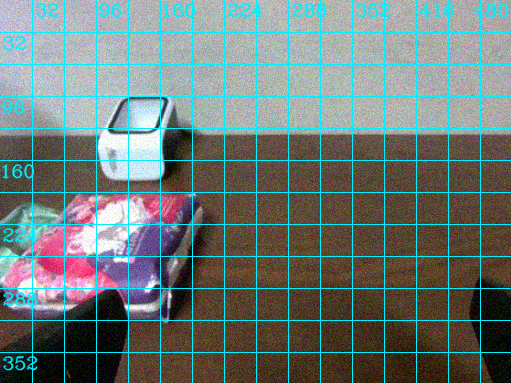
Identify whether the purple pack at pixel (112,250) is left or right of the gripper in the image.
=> left
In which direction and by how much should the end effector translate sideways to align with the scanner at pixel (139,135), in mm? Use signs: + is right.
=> -199
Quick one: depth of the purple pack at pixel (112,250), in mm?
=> 270
